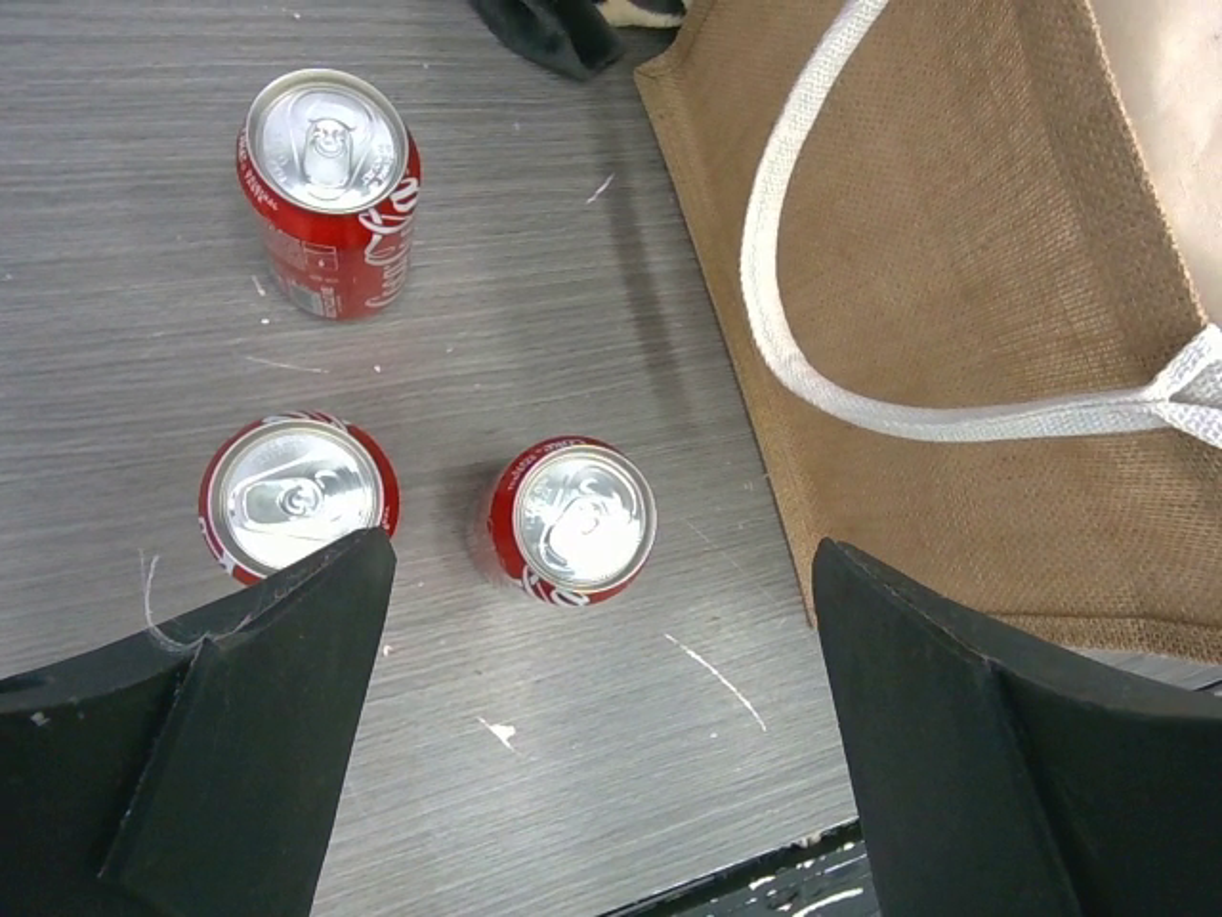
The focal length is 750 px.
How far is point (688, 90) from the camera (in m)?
0.412
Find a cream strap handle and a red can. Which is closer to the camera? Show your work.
Cream strap handle: at (1180, 400), depth ≈ 19.3 cm
Red can: at (329, 157), depth ≈ 25.9 cm
Depths: 19.3 < 25.9
Closer: cream strap handle
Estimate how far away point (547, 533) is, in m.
0.267
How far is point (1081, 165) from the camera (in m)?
0.208
